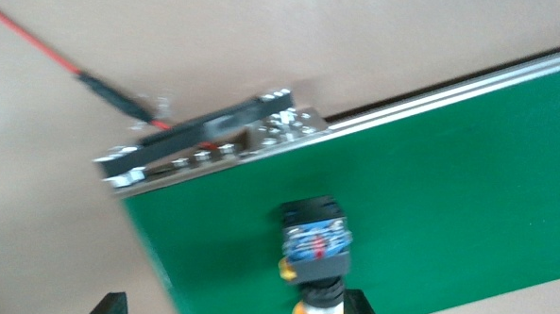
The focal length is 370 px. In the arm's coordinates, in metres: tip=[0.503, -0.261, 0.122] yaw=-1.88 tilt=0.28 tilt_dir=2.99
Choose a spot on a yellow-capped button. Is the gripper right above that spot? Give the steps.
Yellow-capped button: pixel (313, 256)
Going straight down, the gripper lands at: (238, 223)
Gap right in the image ≈ 0.041 m
Gap up in the image ≈ -0.003 m
Image right, in the arm's axes = (cos(yaw), sin(yaw)) = (cos(-1.88), sin(-1.88)) = (-0.304, -0.953)
Image up, in the arm's axes = (-sin(yaw), cos(yaw)) = (0.953, -0.304)
Move = gap right × image right + gap up × image up = 0.041 × (-0.304, -0.953) + (-0.003) × (0.953, -0.304) = (-0.015, -0.038) m
Goal = tip + move = (0.503, -0.261) + (-0.015, -0.038) = (0.488, -0.299) m
Distance to move = √((-0.015)² + (-0.038)²) = 0.041 m
Lined up (within 0.02 m)? 0.041 ≥ 0.02, so no
